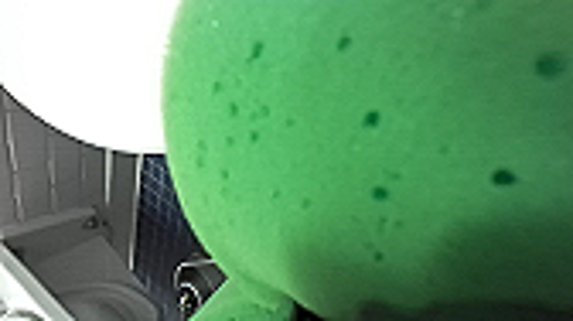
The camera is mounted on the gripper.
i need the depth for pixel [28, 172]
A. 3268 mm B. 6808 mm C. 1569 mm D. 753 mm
D
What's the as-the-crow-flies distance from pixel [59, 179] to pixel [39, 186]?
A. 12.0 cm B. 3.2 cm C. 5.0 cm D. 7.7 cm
C
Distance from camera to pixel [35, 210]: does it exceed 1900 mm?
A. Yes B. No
B
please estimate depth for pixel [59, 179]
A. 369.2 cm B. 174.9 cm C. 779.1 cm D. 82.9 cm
D
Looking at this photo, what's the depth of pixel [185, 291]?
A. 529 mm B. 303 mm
A
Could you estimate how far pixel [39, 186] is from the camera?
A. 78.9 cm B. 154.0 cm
A
